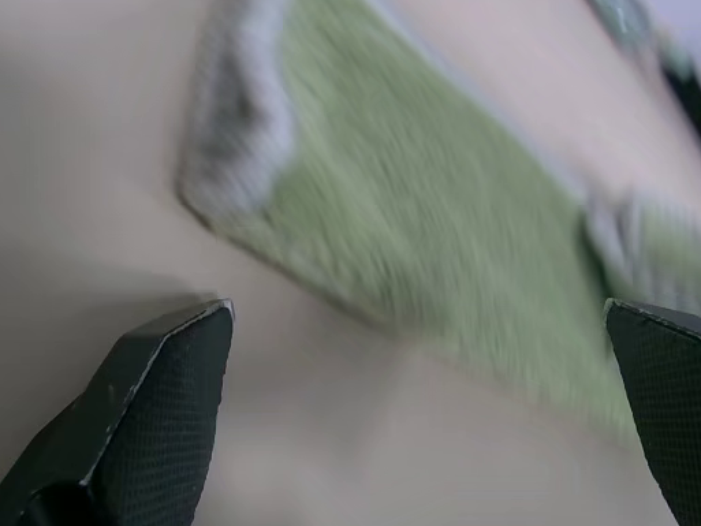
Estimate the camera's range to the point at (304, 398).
11.0 cm
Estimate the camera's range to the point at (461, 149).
19.3 cm
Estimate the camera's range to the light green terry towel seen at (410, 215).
15.2 cm
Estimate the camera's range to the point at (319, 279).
12.1 cm
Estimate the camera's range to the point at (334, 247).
12.6 cm
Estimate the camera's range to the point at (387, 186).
14.9 cm
